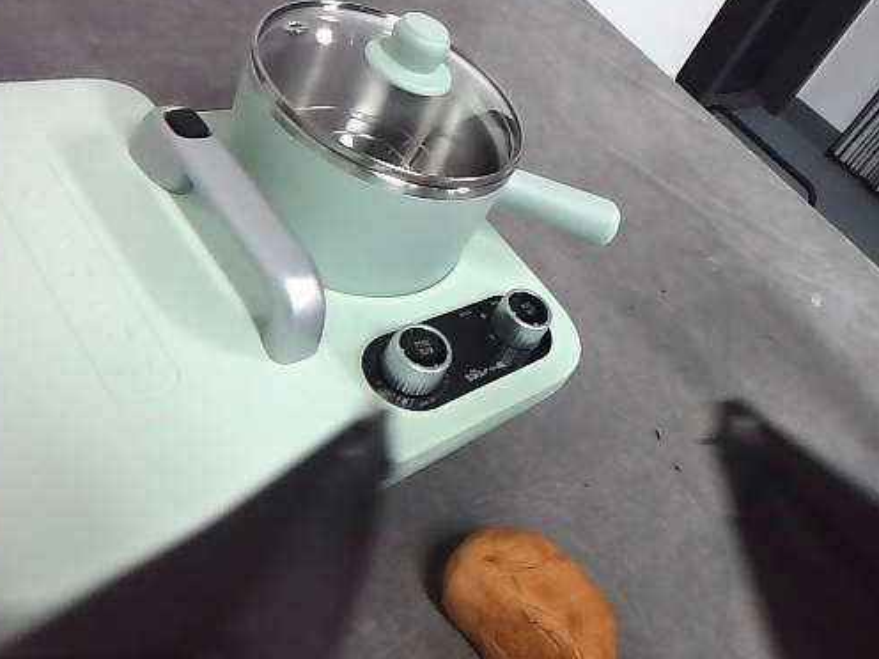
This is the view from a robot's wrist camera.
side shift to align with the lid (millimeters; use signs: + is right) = -98
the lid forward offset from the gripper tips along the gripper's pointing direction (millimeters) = 328
